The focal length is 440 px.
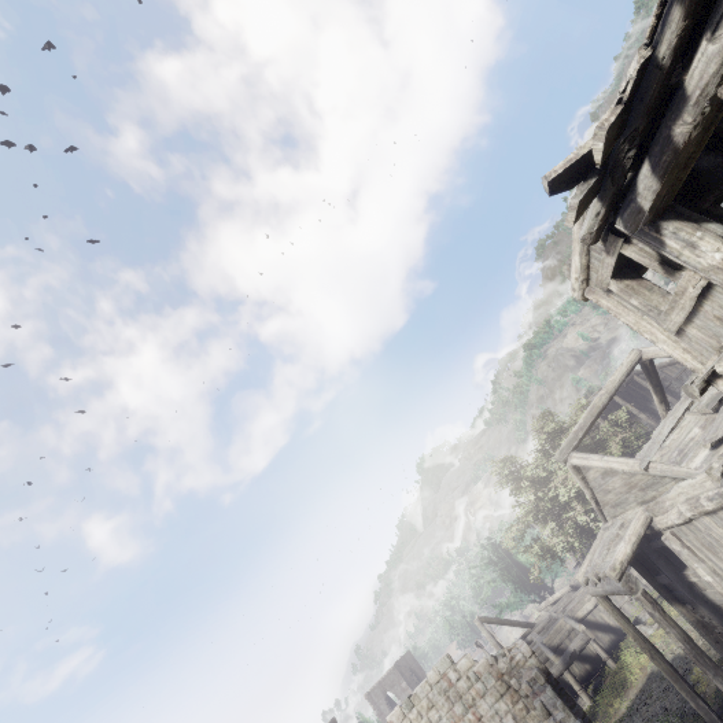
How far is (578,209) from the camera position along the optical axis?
19.4 feet

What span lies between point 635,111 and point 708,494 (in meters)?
9.70

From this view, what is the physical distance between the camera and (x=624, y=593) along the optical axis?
44.8 ft

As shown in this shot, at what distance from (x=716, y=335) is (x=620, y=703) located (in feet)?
78.1

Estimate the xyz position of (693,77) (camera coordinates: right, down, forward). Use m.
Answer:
(3.56, -3.06, 4.69)

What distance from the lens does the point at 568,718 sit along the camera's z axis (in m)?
13.6

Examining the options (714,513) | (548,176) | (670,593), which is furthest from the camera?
(670,593)

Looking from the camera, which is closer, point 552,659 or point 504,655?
point 504,655

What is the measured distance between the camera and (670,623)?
12.8 metres

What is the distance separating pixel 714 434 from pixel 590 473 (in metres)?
4.76

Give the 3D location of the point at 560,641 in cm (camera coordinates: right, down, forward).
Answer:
(1233, 1725, 2786)

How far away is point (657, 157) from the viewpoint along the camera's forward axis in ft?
18.2

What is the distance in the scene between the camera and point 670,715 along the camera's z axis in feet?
60.0

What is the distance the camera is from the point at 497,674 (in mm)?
16613

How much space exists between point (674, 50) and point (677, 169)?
4.79 ft

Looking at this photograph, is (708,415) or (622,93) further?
(708,415)

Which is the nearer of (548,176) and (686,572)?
(548,176)

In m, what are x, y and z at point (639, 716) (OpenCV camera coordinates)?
(12.38, 15.72, 20.13)

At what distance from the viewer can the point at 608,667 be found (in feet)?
86.4

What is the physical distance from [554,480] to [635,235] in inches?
866

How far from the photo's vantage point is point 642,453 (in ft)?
41.1

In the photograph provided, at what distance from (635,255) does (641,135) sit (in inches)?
86.7

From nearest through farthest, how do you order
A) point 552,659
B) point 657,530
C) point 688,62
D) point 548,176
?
1. point 688,62
2. point 548,176
3. point 657,530
4. point 552,659
